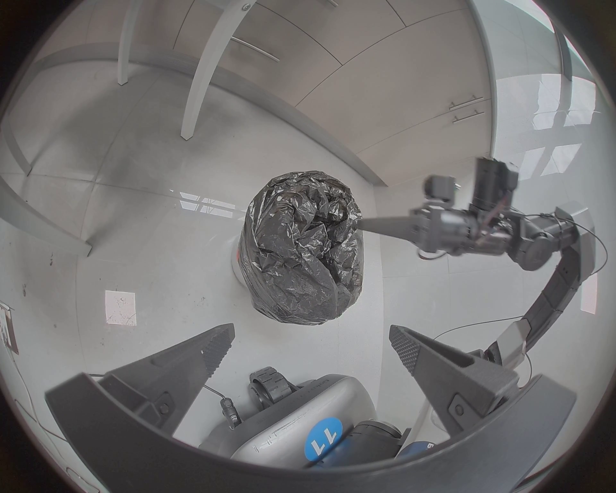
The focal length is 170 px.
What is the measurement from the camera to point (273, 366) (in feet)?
1.382

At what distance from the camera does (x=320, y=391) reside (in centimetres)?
28.0

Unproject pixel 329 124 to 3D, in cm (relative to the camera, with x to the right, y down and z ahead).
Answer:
(8.4, -48.5, 56.4)

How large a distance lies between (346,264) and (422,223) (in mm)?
152

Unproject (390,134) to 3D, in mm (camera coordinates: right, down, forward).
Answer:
(352, -483, 591)

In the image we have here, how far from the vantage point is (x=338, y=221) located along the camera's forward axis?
0.321m

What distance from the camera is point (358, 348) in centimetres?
71.9

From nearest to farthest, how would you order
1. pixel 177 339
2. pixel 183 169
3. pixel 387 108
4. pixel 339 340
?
pixel 177 339
pixel 183 169
pixel 387 108
pixel 339 340

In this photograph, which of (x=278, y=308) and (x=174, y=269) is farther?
(x=174, y=269)

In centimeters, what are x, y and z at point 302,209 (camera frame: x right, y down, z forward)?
(-0.8, -4.9, 22.0)

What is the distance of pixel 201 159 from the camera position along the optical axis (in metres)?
0.368

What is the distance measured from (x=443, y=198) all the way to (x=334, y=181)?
0.211 meters

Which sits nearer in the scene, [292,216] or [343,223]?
[292,216]

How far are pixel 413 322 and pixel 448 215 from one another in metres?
0.901

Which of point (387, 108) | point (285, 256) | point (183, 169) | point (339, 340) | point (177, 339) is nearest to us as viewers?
point (285, 256)

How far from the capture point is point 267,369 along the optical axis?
1.197ft

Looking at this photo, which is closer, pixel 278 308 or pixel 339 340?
pixel 278 308

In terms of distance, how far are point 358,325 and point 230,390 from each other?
0.605 meters

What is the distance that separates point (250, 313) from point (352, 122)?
0.756 m

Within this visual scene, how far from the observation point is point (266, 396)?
28.7 centimetres

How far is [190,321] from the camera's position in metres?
0.307

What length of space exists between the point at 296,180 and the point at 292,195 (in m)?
0.042

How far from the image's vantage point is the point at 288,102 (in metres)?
0.464
